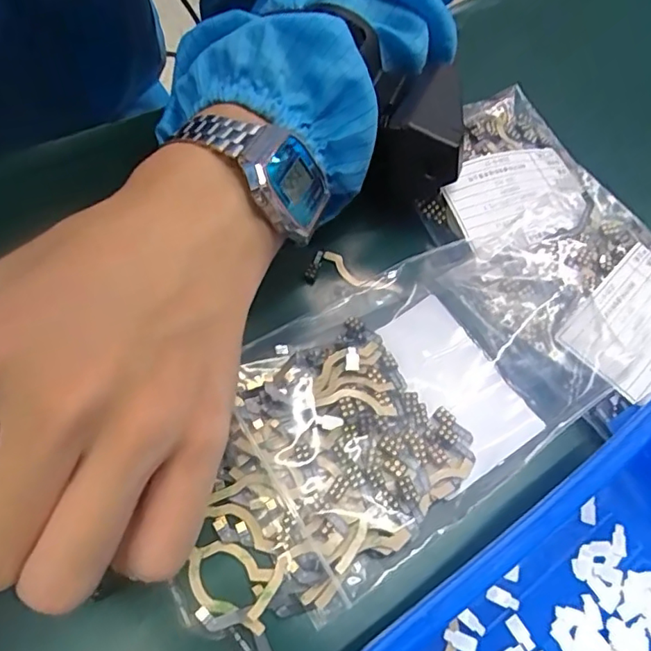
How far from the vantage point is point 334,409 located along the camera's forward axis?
20.7 centimetres

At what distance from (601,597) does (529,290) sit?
11.7 cm

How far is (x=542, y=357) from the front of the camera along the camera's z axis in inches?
8.70

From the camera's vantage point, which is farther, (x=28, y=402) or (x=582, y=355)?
(x=582, y=355)

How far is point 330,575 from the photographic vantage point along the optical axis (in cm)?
18.1

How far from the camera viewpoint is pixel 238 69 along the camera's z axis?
0.20 metres

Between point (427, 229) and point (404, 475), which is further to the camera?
point (427, 229)

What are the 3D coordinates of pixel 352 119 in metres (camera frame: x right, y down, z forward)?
(0.011, -0.079, 0.212)

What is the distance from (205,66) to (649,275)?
200 millimetres

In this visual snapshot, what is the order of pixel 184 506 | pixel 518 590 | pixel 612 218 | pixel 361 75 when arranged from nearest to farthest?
pixel 184 506 < pixel 518 590 < pixel 361 75 < pixel 612 218

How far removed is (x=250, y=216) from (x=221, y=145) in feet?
0.09

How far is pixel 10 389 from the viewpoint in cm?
12.6

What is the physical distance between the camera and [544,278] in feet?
0.77

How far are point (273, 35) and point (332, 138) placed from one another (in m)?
0.04

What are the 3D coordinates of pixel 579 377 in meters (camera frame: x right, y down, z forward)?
(0.099, 0.020, 0.215)

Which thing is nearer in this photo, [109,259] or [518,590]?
[109,259]

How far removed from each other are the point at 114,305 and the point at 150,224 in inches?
1.27

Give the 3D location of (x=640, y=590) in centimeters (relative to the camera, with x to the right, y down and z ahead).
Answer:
(10.7, 9.0, 18.8)

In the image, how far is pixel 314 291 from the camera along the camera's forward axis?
0.24m

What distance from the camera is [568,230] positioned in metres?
0.25

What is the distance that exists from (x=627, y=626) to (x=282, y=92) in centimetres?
22.0

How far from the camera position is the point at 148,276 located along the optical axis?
154mm

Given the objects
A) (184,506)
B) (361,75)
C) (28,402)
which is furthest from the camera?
(361,75)
